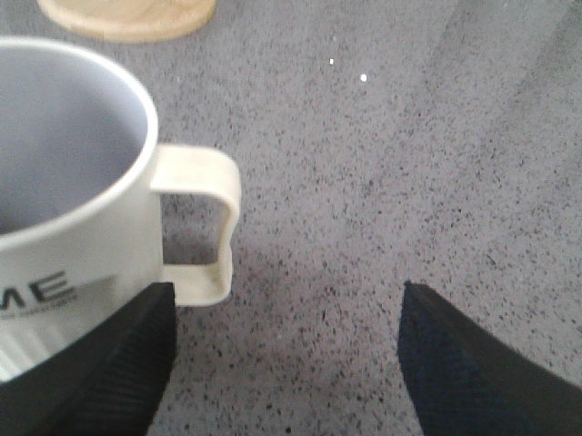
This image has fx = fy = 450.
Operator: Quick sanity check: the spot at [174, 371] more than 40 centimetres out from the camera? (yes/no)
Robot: no
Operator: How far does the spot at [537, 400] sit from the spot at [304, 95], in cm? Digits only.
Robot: 27.2
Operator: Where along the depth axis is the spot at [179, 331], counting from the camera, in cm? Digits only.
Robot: 19.3
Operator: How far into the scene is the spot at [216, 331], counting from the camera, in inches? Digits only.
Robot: 7.7
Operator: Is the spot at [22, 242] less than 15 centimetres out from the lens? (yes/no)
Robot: yes
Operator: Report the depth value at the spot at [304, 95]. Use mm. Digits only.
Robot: 315
